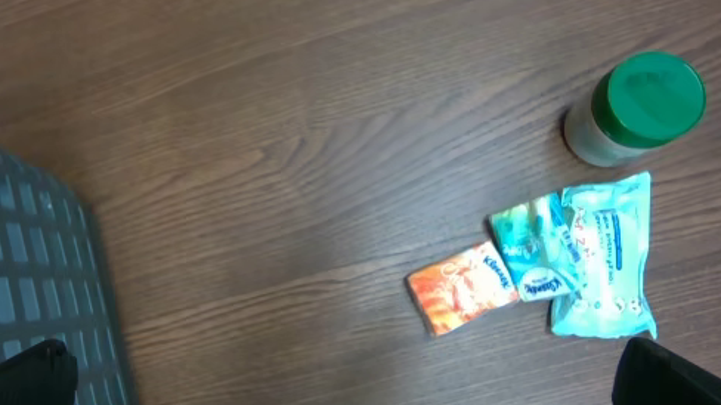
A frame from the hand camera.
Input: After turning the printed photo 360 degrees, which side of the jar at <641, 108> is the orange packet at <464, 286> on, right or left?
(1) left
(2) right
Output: (1)
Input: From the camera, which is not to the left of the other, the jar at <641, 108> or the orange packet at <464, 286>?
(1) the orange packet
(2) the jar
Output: (2)
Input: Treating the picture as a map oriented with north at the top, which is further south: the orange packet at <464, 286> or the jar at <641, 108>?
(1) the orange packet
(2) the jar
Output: (1)
